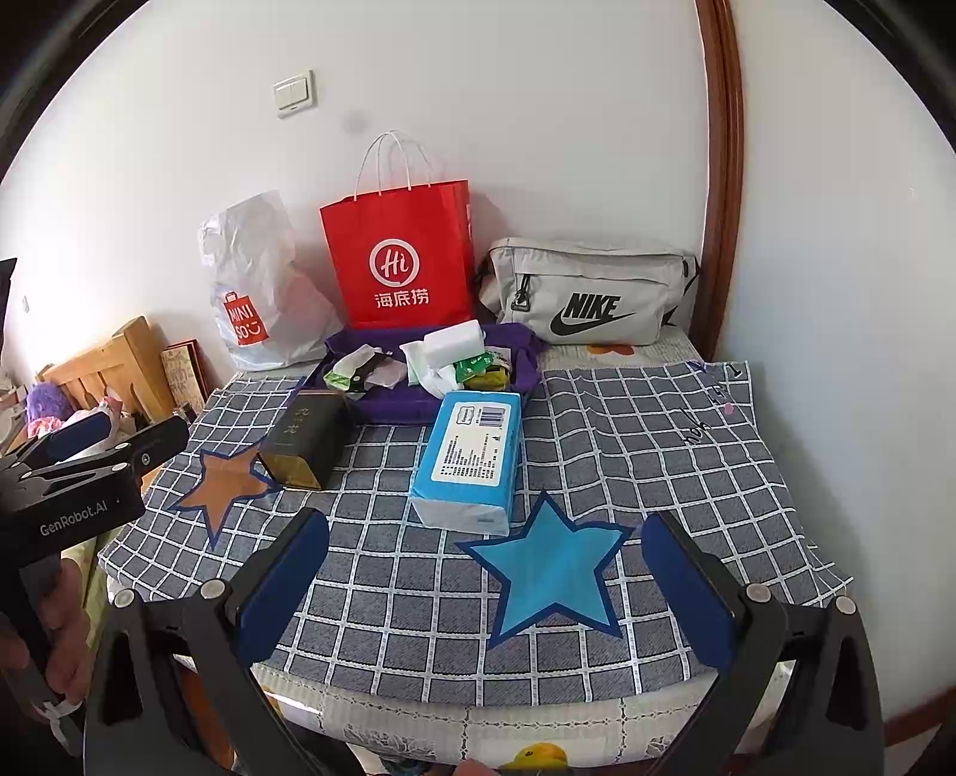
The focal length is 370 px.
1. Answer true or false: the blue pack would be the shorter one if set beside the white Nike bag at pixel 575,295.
True
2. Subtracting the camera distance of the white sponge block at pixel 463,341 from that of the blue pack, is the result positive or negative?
Negative
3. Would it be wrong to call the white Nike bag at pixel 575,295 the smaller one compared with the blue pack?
Yes
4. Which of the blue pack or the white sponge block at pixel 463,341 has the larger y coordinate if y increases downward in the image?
The blue pack
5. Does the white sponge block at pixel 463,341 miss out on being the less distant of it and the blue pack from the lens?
Yes
